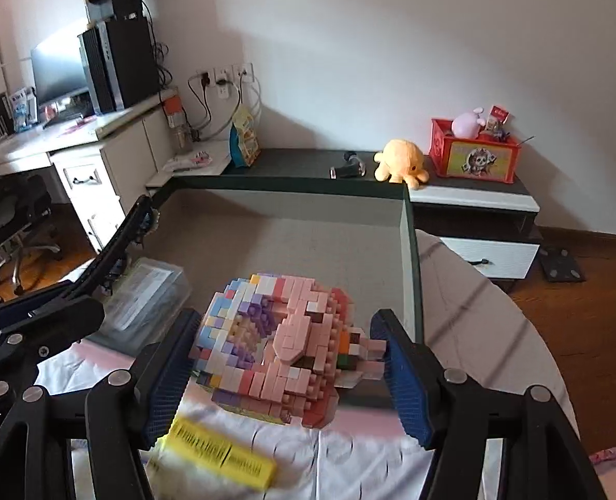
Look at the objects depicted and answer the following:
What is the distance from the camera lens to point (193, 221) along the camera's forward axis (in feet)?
1.203

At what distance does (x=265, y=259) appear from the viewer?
313 millimetres

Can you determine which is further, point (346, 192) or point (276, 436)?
point (346, 192)

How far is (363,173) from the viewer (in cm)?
104.7

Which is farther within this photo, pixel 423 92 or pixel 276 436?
pixel 423 92

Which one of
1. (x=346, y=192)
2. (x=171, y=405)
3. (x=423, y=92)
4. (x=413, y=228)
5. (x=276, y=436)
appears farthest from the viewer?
(x=423, y=92)

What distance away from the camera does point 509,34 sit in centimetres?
83.4

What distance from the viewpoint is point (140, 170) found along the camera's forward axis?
40.91 inches

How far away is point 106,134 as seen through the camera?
0.832 meters

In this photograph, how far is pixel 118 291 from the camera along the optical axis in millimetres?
240

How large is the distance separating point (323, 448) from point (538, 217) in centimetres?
162.8

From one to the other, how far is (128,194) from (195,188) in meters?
0.823

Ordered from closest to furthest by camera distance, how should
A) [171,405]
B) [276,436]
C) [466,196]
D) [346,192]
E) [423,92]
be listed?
[171,405] < [276,436] < [346,192] < [466,196] < [423,92]

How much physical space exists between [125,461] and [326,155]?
49.03 inches

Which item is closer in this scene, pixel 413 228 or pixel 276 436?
pixel 276 436

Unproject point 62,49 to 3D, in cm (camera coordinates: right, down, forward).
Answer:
(-111.3, -91.7, 91.7)

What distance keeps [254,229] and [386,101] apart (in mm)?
1012

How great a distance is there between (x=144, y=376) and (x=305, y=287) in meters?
0.061

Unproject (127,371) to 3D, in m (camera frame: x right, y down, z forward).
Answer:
(-0.048, 0.034, 0.072)

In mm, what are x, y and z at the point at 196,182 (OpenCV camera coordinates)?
(-130, -79, 352)

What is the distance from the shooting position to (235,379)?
0.088 metres

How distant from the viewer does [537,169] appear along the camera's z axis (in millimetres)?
1146

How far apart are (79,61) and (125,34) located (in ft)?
1.260
